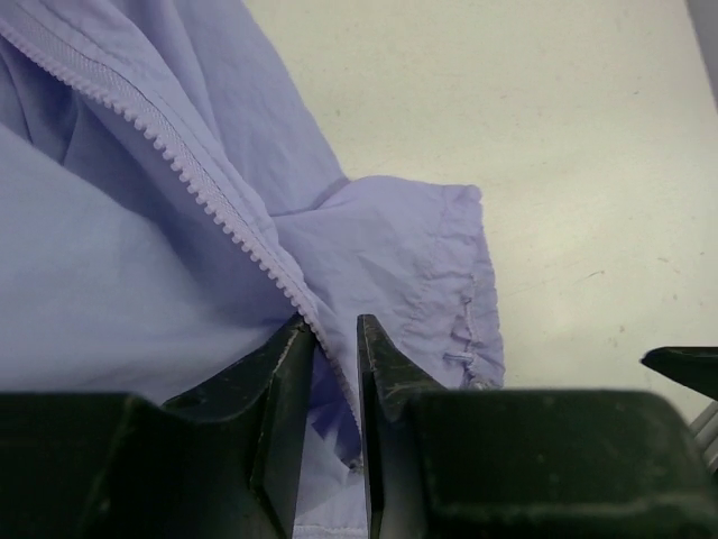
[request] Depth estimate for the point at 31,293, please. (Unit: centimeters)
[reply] 12.6 cm
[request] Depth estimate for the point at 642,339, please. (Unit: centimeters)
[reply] 36.3 cm
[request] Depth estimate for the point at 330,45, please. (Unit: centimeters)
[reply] 23.8 cm
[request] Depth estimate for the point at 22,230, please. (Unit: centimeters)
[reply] 12.8 cm
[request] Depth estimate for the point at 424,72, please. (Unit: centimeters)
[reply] 27.3 cm
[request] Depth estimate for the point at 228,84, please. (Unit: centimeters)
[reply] 18.1 cm
